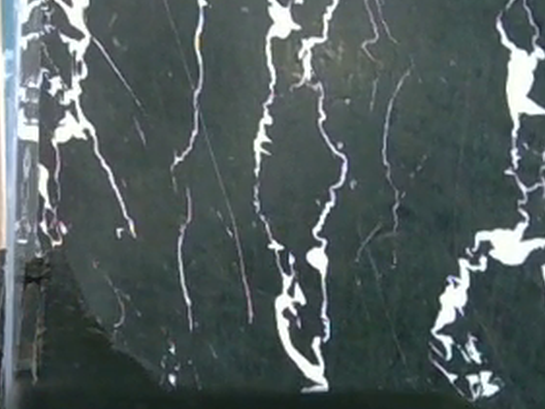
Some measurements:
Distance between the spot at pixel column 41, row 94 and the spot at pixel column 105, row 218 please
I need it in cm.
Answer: Approximately 5.4 cm
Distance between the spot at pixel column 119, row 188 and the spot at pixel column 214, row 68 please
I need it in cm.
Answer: Approximately 7.0 cm
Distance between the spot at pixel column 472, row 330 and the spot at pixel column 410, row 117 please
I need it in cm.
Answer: Approximately 5.6 cm
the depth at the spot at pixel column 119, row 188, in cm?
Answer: Approximately 30.2 cm
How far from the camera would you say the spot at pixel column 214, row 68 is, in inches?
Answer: Approximately 10.0 in
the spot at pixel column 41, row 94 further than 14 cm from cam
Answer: Yes
